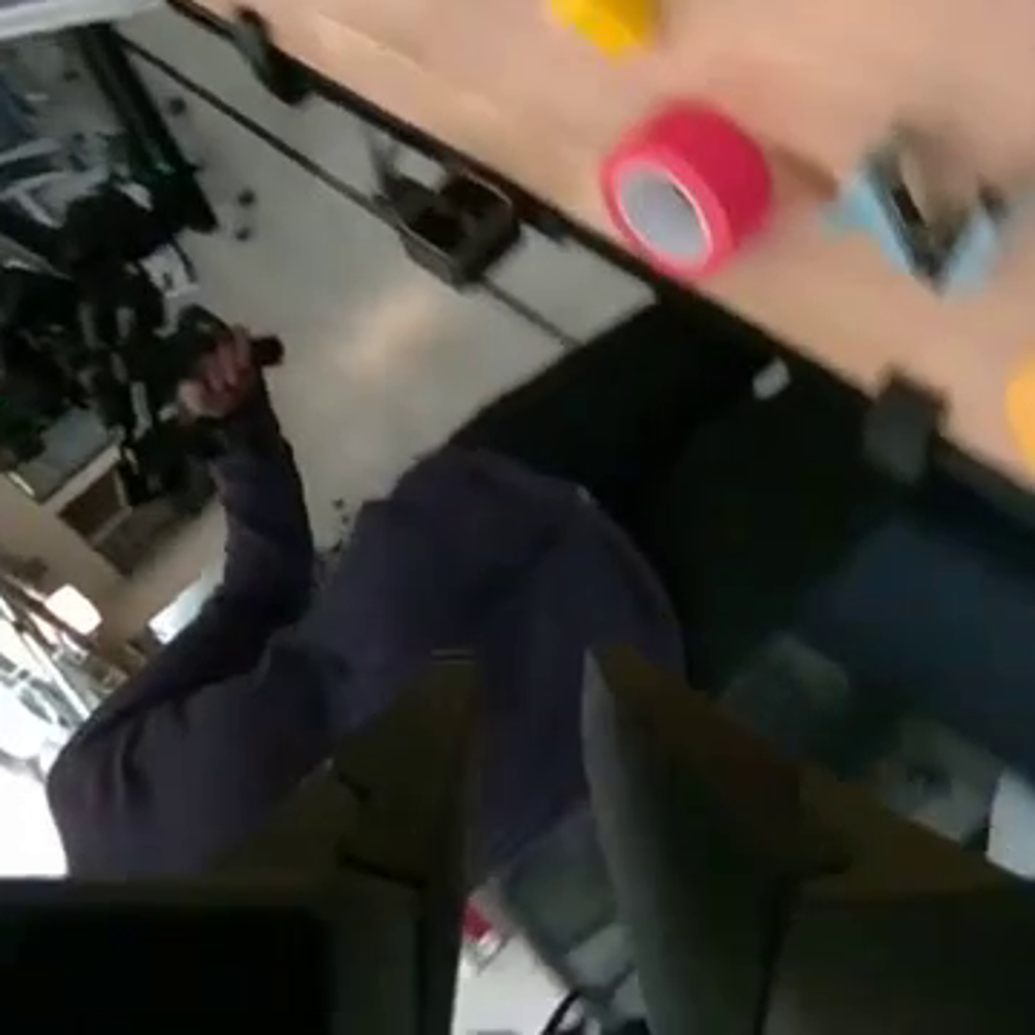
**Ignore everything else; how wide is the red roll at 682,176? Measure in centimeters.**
5.6cm.

